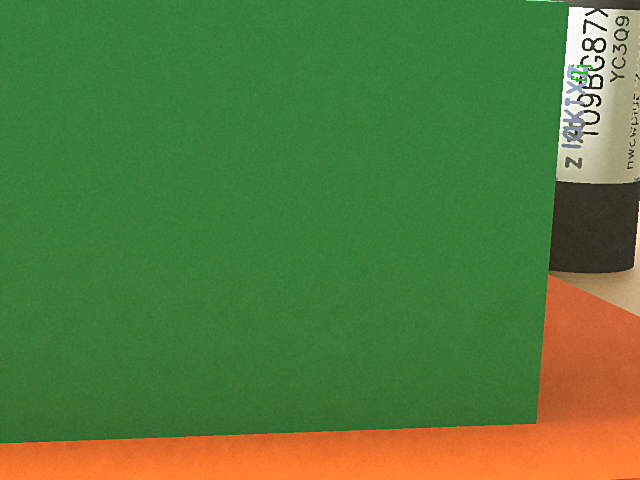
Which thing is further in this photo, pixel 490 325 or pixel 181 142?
pixel 490 325

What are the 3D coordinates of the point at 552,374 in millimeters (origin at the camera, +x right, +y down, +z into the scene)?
(76, 44, 474)

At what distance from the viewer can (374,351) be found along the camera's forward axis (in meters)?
0.403

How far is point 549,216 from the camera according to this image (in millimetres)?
409

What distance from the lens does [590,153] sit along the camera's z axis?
2.074 feet

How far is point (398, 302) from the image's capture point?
1.318 ft

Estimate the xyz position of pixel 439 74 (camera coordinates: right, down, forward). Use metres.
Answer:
(0.032, -0.045, 0.392)

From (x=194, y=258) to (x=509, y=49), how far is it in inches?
4.03

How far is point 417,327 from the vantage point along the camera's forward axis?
1.328ft

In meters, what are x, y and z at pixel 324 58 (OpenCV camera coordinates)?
(0.001, -0.048, 0.383)

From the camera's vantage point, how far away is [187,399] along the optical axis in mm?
391

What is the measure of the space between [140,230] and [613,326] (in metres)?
0.230

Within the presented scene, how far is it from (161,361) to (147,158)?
0.054 m

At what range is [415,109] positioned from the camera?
393 mm

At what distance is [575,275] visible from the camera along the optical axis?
2.107 feet

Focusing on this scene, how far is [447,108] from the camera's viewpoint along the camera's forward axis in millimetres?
395

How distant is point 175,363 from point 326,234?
0.174 ft

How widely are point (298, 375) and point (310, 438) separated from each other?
1.7 centimetres

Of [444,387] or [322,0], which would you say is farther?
[444,387]

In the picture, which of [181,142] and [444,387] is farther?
[444,387]

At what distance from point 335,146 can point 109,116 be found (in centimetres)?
6.1
